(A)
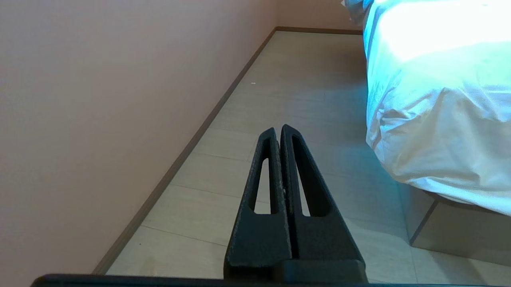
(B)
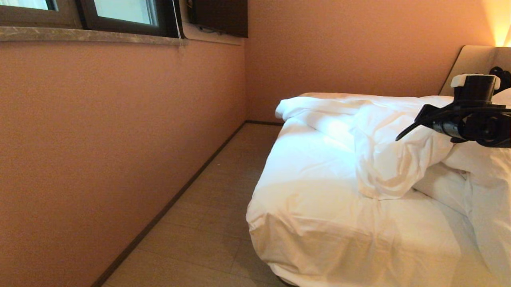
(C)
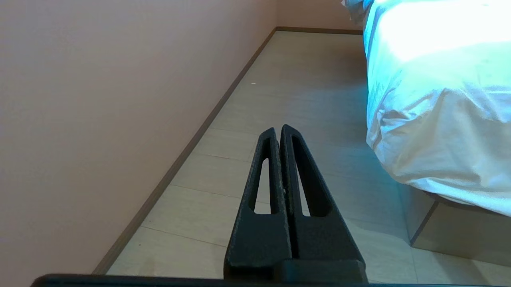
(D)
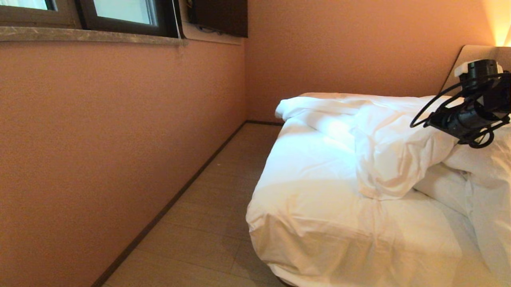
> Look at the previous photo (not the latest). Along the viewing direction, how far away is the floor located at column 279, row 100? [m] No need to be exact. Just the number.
1.5
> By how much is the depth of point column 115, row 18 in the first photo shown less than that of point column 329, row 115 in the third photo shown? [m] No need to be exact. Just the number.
0.7
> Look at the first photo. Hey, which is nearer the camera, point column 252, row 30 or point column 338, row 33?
point column 252, row 30
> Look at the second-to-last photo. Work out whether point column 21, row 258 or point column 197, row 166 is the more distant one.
point column 197, row 166
